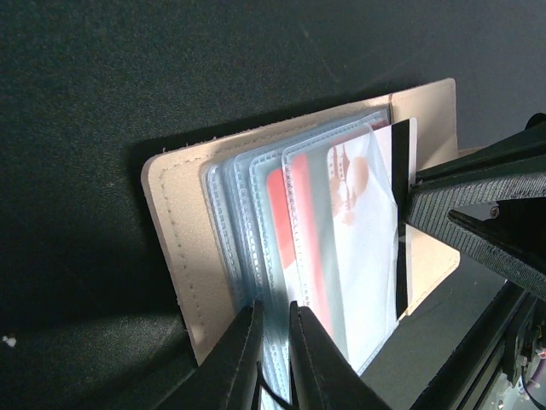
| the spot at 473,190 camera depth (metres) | 0.12 |
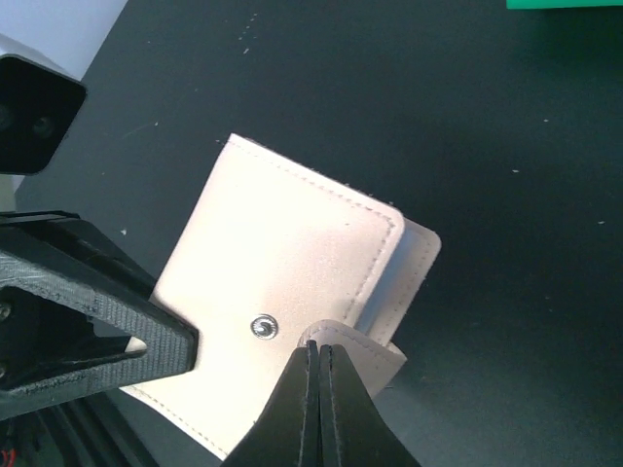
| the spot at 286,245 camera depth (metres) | 0.12 |
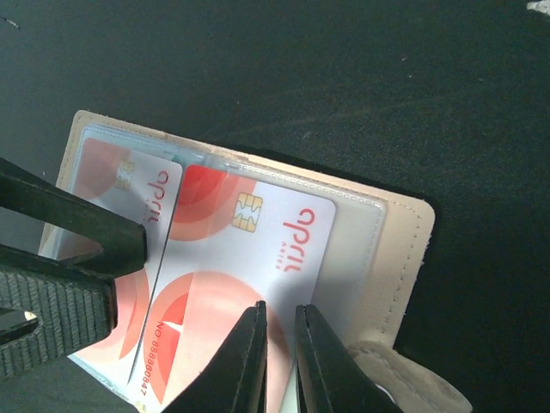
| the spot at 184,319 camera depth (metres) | 0.11 |
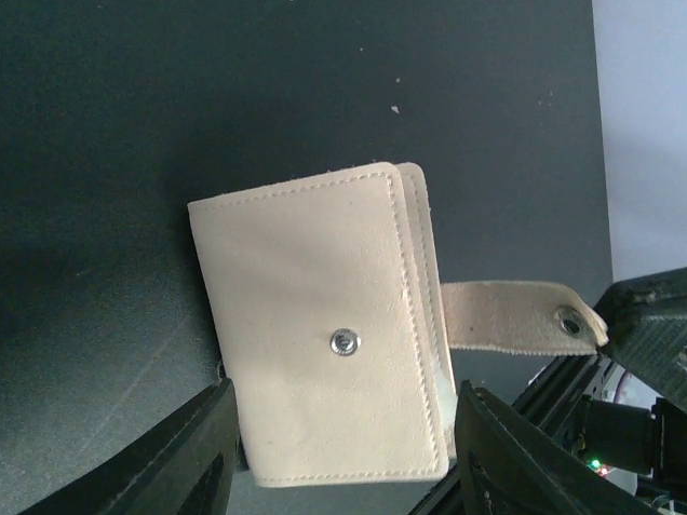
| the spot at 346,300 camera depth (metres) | 0.13 |
